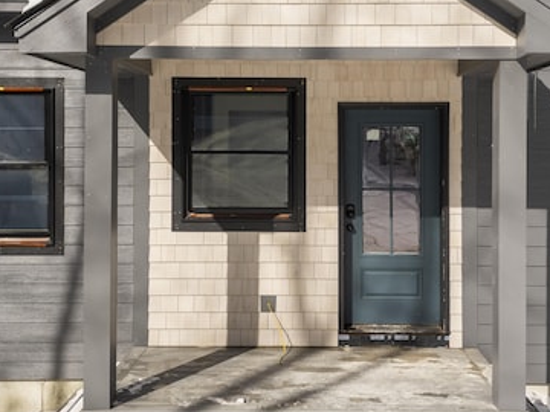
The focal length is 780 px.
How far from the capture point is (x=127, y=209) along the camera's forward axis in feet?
24.4

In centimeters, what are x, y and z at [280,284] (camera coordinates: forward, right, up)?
(744, 5, -74)

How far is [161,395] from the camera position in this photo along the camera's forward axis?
230 inches

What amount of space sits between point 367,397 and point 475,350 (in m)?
1.85

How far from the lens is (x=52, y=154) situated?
733cm

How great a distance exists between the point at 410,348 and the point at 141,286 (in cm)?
257

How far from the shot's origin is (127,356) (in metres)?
7.08

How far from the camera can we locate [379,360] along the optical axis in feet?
22.4

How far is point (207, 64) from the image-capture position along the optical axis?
735 centimetres

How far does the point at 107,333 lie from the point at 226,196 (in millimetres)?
2351

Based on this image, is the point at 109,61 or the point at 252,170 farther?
the point at 252,170

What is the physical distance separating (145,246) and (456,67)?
336 cm

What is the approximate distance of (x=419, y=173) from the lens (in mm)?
7521

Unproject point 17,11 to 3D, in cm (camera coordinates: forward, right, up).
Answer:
(697, -229, 173)

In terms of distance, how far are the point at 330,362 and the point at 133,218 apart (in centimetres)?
227

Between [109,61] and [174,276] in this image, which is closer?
[109,61]

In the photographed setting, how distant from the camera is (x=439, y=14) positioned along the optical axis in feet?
17.3

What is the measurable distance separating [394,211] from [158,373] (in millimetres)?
2699

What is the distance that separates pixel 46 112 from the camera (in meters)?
7.34

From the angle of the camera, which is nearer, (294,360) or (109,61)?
(109,61)

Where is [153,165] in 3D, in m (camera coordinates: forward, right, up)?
(7.45, -1.15, 0.39)
